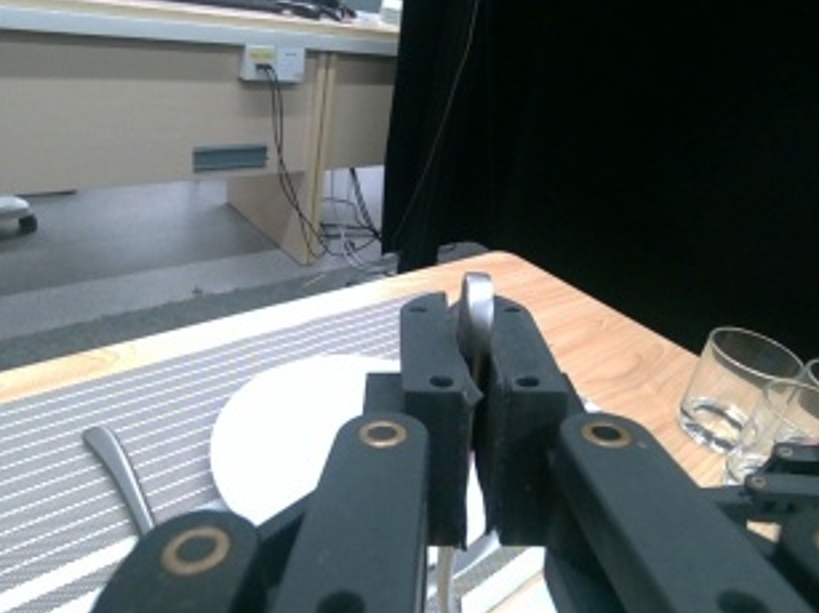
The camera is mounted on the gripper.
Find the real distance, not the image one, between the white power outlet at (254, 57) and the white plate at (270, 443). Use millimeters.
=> ~1300mm
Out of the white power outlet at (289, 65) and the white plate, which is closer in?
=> The white plate
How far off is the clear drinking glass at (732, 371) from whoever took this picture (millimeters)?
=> ~451mm
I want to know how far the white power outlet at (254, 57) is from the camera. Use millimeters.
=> ~1443mm
